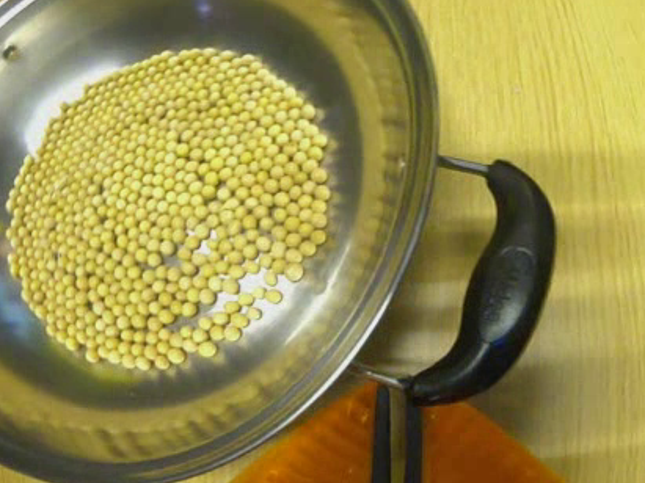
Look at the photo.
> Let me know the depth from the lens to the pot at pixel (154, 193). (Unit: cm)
About 22.4 cm.
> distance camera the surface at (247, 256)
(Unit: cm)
About 20.4 cm.
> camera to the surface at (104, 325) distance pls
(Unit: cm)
About 20.7 cm.
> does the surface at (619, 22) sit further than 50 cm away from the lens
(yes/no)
No.
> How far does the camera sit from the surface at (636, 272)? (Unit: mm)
About 174 mm.
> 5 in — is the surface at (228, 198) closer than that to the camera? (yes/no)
No.
